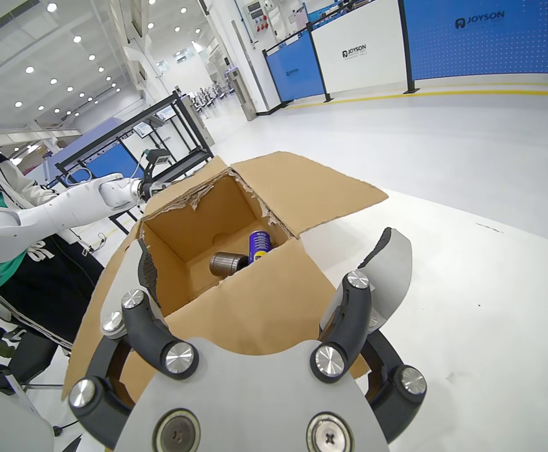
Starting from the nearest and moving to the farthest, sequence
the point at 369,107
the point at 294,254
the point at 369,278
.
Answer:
1. the point at 369,278
2. the point at 294,254
3. the point at 369,107

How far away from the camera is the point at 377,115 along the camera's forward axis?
2.288 m

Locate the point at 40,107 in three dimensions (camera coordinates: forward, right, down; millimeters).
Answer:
(4224, -4860, -2533)

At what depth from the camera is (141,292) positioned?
0.081 m

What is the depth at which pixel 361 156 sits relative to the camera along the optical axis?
71.67 inches

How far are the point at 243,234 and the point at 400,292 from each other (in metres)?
0.435

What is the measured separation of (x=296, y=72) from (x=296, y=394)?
4.668 m

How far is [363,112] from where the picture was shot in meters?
2.499

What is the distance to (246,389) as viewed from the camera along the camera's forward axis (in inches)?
2.07

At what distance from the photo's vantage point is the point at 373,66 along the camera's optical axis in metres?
2.611

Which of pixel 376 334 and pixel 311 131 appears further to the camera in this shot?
pixel 311 131

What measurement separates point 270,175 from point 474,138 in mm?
1915

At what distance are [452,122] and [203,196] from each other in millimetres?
2216

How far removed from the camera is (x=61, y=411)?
1158 millimetres

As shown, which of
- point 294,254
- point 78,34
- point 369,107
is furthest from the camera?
point 78,34

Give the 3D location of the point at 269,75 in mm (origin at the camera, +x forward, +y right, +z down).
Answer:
(4120, 146, -2977)

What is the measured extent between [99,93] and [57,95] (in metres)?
0.834

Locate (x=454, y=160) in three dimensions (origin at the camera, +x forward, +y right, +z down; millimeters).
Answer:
(1288, 1301, -410)

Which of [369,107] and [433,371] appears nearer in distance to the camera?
[433,371]

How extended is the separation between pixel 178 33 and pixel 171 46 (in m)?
0.329

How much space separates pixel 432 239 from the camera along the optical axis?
30.9cm

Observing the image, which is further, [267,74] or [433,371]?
[267,74]

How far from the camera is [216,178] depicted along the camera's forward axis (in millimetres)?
440
